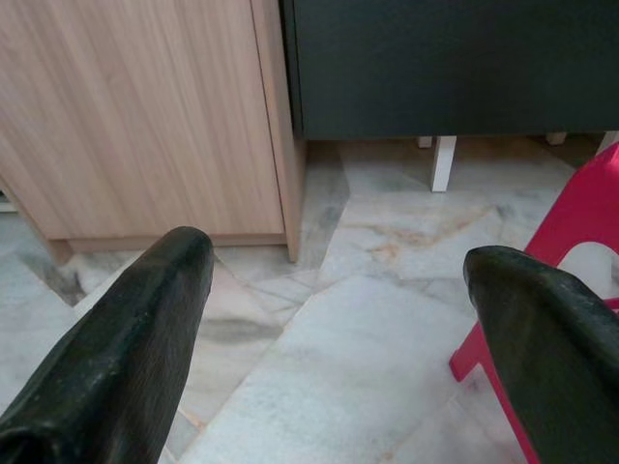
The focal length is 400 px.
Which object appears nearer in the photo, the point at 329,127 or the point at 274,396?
the point at 274,396

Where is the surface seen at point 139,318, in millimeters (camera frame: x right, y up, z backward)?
(-28, -14, -64)

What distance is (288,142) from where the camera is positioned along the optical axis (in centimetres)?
78.0

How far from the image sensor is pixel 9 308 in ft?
2.71

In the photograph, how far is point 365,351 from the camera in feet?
2.31

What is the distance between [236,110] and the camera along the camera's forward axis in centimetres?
64.3

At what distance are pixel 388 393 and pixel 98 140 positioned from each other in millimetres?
667

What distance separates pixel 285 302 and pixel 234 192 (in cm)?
24.4

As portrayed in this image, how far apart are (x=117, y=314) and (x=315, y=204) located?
0.98 m

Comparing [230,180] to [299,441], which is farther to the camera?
[230,180]

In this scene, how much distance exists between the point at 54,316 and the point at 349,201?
0.73 m

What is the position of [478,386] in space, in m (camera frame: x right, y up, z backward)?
(0.275, -0.254, -0.640)

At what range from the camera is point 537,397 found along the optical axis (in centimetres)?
7.4

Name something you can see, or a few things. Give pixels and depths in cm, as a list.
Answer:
- marble floor (367,319): 75.8 cm

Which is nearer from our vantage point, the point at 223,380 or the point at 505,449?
the point at 505,449

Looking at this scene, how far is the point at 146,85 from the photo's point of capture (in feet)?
2.03

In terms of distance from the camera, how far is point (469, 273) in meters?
0.10

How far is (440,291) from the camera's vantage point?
797 millimetres
